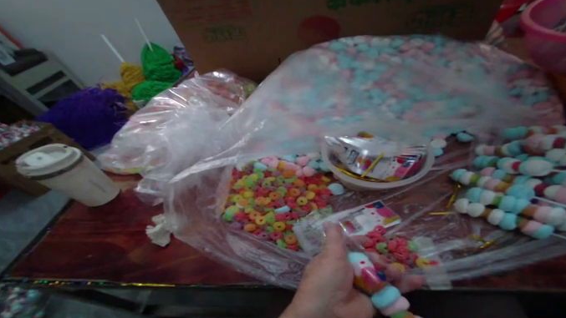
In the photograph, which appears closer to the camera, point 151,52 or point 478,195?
point 478,195

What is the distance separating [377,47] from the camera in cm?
55.8

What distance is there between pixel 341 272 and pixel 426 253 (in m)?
0.16

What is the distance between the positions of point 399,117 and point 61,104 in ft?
7.48

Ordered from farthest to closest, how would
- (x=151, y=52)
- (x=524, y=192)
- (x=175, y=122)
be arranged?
(x=151, y=52)
(x=175, y=122)
(x=524, y=192)

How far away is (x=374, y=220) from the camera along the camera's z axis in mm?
383

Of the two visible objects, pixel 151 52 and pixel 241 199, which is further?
pixel 151 52

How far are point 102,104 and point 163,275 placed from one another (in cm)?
202.6

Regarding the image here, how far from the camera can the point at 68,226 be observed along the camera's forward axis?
0.47 metres

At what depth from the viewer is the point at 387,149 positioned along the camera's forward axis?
43.2cm

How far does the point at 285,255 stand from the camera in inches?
14.24

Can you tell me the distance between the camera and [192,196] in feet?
1.34

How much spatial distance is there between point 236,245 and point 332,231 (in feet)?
0.57

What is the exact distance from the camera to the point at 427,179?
1.442 ft

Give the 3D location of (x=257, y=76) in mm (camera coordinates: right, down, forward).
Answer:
(-70, -302, 741)

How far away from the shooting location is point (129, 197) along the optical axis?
520 millimetres

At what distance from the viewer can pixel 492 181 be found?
0.38 metres

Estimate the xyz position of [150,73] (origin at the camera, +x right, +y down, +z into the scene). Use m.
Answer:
(-0.915, -0.782, 1.859)

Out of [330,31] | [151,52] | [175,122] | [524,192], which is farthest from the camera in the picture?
[151,52]

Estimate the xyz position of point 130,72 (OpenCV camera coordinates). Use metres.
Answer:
(-1.070, -0.809, 1.888)

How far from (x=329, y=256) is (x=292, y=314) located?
0.07 metres

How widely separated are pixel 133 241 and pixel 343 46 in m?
0.62

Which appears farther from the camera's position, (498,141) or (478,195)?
(498,141)
